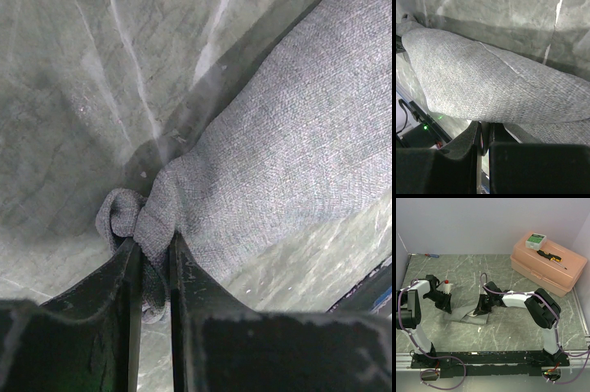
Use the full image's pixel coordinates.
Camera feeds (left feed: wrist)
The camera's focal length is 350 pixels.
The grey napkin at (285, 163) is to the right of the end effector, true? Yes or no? Yes.
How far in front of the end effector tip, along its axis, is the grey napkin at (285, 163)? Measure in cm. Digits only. 1.1
